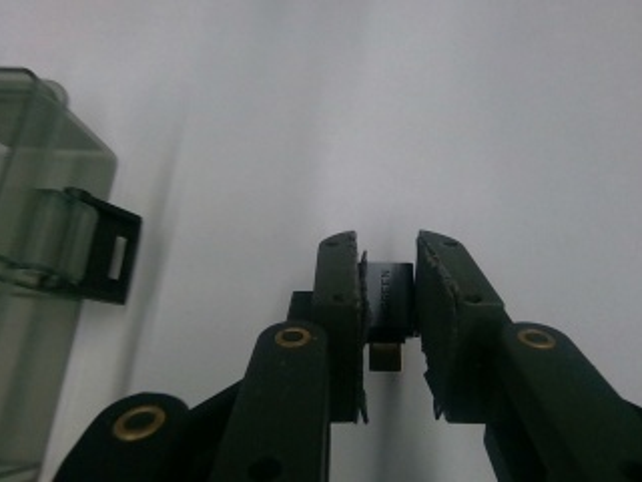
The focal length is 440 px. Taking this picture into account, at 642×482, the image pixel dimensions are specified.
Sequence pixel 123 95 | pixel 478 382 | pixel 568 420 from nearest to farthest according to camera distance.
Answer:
pixel 568 420, pixel 478 382, pixel 123 95

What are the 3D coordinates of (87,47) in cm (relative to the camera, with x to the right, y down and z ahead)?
(-8.8, -7.3, 16.9)

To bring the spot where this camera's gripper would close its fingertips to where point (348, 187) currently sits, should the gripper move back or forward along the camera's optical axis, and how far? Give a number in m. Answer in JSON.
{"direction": "forward", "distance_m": 0.029}

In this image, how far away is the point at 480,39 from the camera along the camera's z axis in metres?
0.154

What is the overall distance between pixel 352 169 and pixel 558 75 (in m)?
0.081

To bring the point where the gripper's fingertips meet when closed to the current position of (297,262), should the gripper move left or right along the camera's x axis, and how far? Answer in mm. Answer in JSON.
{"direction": "left", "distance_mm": 24}

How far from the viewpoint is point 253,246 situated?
139mm

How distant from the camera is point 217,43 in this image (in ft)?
0.537

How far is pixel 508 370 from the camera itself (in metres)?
0.063

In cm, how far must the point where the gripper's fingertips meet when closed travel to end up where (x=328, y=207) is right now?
3.6

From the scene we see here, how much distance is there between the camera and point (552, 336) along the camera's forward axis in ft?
0.222

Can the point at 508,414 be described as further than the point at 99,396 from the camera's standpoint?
No

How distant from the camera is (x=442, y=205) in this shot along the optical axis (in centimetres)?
13.7

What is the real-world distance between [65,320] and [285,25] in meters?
0.124

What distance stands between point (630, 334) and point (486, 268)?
45 mm

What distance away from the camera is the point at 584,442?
4.7 centimetres

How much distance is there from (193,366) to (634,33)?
0.620 ft

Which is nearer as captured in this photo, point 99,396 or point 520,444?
point 520,444

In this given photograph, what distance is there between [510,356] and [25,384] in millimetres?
116

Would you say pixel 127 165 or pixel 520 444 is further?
pixel 127 165

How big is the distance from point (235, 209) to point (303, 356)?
0.284 ft

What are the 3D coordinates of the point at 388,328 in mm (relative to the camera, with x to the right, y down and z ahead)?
(14, 18, 90)

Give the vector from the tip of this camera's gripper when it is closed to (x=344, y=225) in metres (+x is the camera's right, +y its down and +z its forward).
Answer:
(-0.010, -0.012, 0.026)

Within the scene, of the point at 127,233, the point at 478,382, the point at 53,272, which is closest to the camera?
the point at 478,382

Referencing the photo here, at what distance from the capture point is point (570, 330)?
12.3 centimetres

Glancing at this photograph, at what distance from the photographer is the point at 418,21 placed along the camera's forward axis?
159 millimetres

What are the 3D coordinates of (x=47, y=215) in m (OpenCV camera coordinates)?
(-0.067, -0.006, 0.110)
